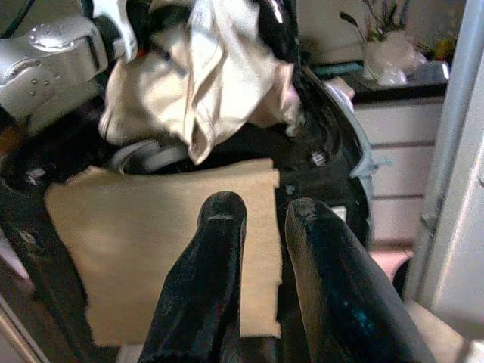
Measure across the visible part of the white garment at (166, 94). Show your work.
Real span ≈ 26.8 cm
Edges: (101, 122), (271, 51)
Span in pixels = √((271 − 101)² + (122 − 51)²) = 184 px
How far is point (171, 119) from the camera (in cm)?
41.6
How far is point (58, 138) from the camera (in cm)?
50.2
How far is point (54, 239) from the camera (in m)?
0.469
